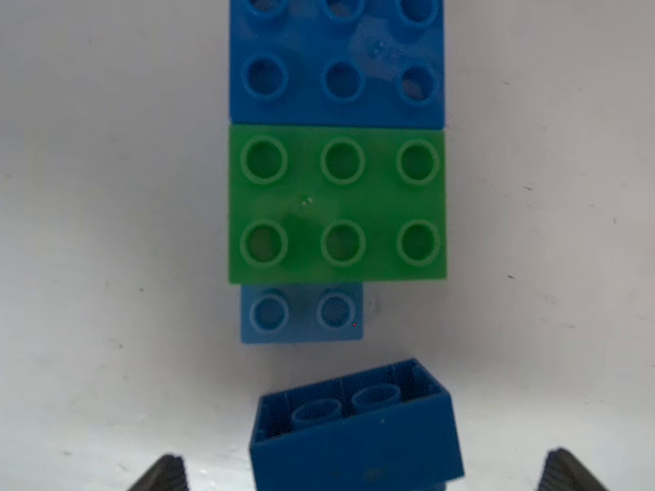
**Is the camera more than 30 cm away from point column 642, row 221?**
No

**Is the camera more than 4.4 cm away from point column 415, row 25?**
Yes

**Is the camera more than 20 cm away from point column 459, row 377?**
No

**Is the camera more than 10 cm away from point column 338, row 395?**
Yes

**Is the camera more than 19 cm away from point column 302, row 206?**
No

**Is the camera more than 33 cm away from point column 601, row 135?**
No

